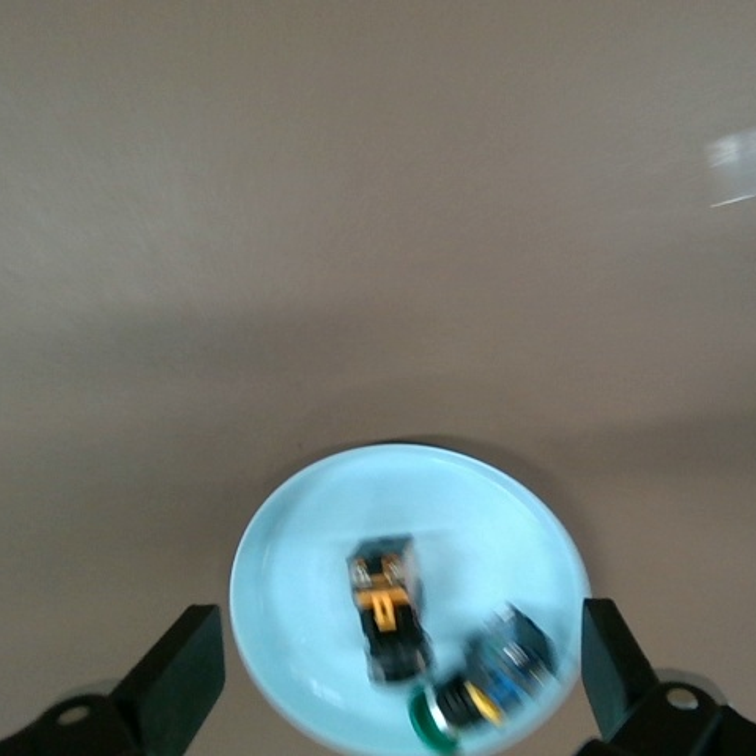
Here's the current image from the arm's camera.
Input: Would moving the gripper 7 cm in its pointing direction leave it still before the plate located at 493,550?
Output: yes
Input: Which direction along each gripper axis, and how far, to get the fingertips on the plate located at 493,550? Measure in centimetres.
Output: Move 3.6 cm right, 3.8 cm down and 15.2 cm forward.
